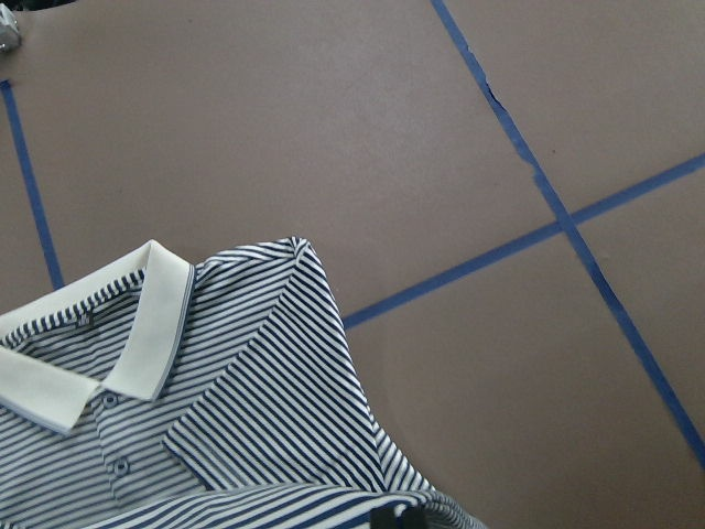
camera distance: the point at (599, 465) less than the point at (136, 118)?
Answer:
Yes.
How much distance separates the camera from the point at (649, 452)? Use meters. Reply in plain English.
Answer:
Somewhere near 0.332m.
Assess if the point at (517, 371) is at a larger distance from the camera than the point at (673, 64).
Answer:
No.
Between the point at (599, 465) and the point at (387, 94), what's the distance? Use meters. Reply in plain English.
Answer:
About 0.318m, straight-line.
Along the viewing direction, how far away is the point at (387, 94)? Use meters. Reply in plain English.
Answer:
The depth is 0.425m.
